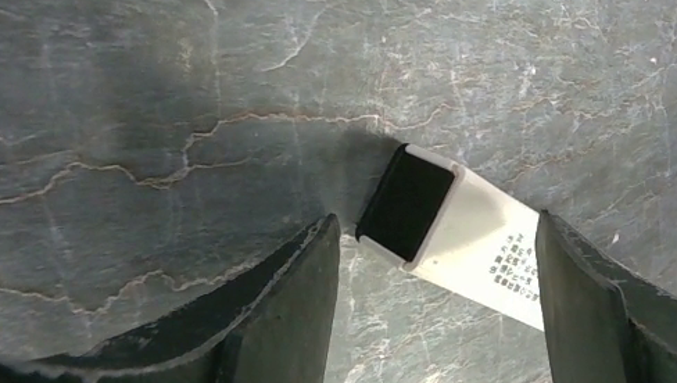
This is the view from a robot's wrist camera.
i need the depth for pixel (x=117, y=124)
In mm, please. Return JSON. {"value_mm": 123}
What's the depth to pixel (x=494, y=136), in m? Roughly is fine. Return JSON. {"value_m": 0.18}
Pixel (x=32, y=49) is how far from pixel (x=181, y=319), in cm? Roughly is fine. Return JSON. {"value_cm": 6}
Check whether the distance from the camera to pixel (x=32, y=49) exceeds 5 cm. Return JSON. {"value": true}
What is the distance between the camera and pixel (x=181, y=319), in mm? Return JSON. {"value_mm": 91}
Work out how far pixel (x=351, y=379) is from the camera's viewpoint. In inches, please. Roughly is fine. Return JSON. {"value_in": 7}
